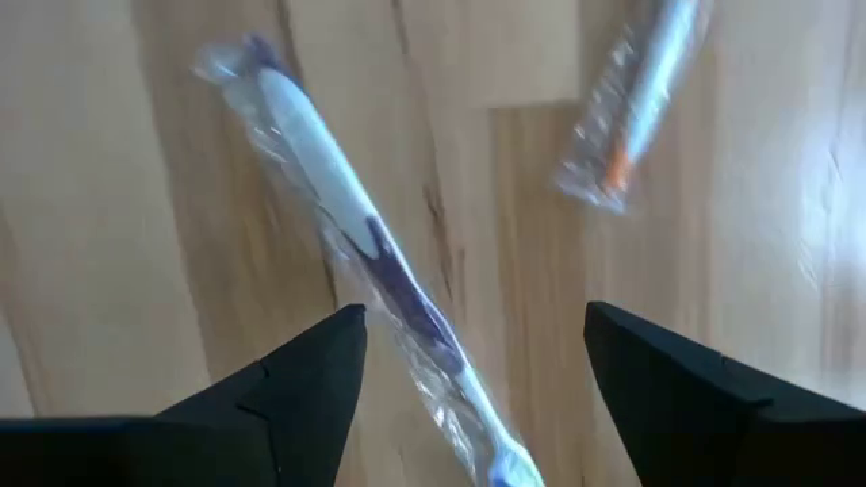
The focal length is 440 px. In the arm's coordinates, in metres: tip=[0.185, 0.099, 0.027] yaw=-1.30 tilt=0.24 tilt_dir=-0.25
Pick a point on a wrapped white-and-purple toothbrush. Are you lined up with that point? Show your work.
Wrapped white-and-purple toothbrush: at (364, 250)
Going straight down, the gripper lands at: (459, 280)
Gap right in the picture ≈ -0.031 m
Gap up in the picture ≈ 0.012 m
Picture right, in the arm's axes = (cos(yaw), sin(yaw)) = (cos(-1.30), sin(-1.30)) = (0.267, -0.964)
Picture up, in the arm's axes = (-sin(yaw), cos(yaw)) = (0.964, 0.267)
Move = gap right × picture right + gap up × picture up = -0.031 × (0.267, -0.964) + 0.012 × (0.964, 0.267) = (0.003, 0.033) m
Goal = tip + move = (0.185, 0.099) + (0.003, 0.033) = (0.188, 0.132) m
Distance to move = √(0.003² + 0.033²) = 0.033 m
Lined up (within 0.02 m)? 0.033 ≥ 0.02, so no
